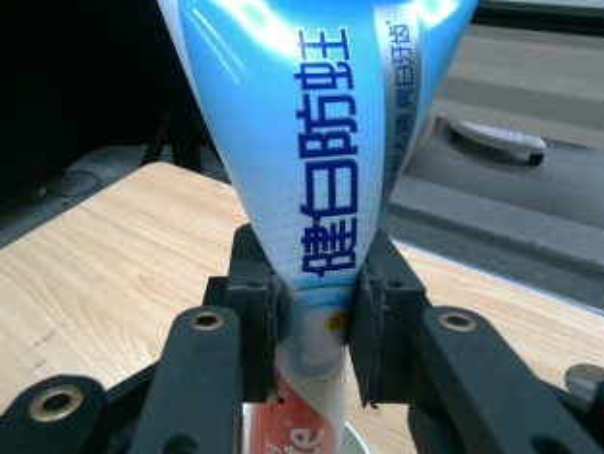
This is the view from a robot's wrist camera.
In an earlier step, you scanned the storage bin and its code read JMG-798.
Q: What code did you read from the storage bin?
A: JMG-798
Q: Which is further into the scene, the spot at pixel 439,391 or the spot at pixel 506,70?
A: The more distant is the spot at pixel 506,70.
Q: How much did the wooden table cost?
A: Can't tell from the photo
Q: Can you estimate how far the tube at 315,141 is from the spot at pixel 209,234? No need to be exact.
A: Just about 41 cm.
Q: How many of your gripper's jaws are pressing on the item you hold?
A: Two jaws are pressing on it.
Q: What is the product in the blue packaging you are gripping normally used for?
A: Brushing teeth
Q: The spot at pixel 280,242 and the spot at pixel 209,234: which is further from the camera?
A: The more distant is the spot at pixel 209,234.
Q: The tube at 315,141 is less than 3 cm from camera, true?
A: no
